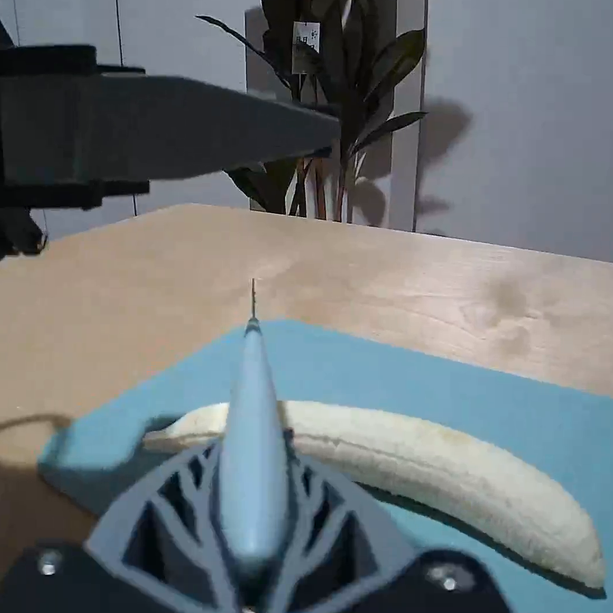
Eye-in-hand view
Am I right that the peeled pale banana is wider than 4.5 cm? True or false? -> False.
What's the range from the camera to the blue-grey cutting board? Answer in centimeters. -> About 26.5 cm.
please estimate depth for the peeled pale banana
Answer in centimeters. -> About 19.5 cm.
How long does the peeled pale banana measure from end to end? Answer in centimeters. -> About 12.0 cm.
